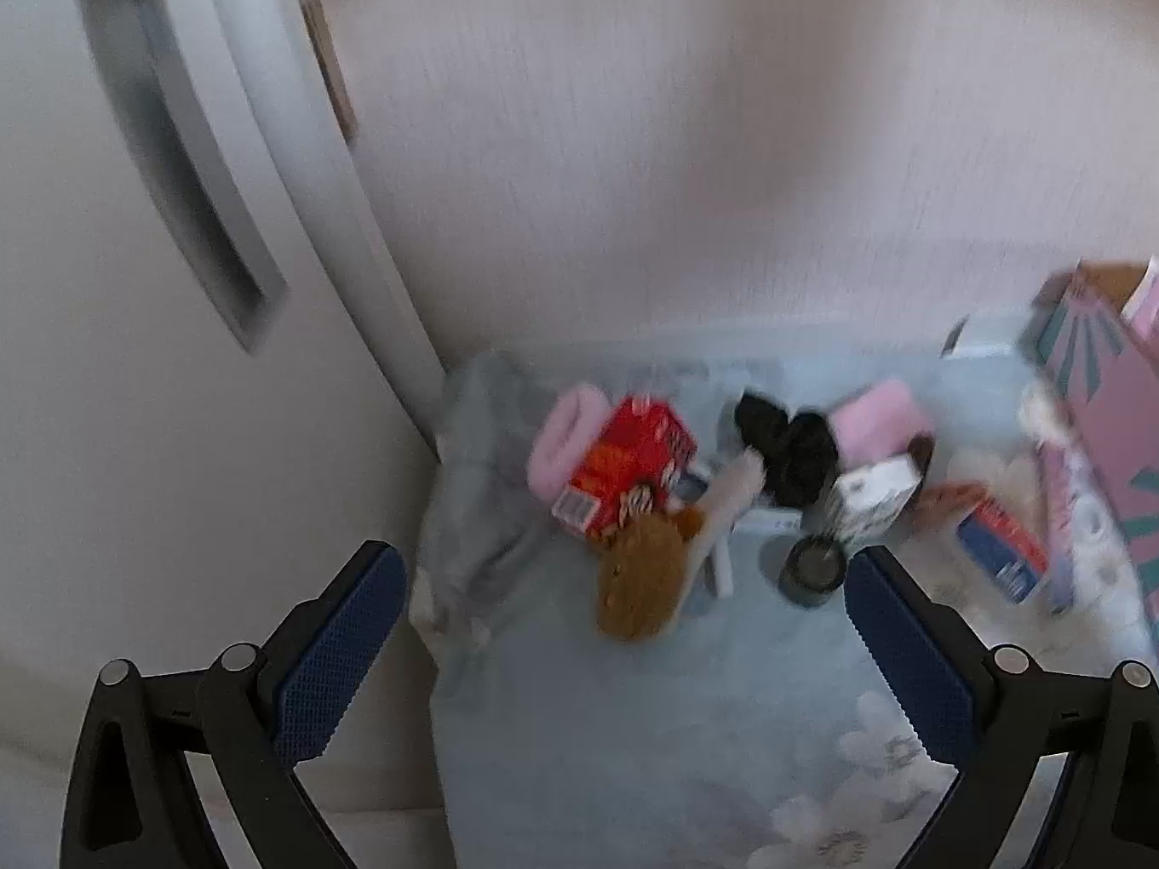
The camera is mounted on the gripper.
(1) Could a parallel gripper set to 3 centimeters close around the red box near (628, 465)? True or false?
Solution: False
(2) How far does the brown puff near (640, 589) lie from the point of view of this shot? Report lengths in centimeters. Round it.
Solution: 27 centimeters
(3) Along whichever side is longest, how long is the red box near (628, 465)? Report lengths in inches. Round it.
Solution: 4 inches
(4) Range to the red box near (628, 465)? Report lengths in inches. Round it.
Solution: 12 inches
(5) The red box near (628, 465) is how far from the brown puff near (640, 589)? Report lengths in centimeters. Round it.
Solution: 7 centimeters
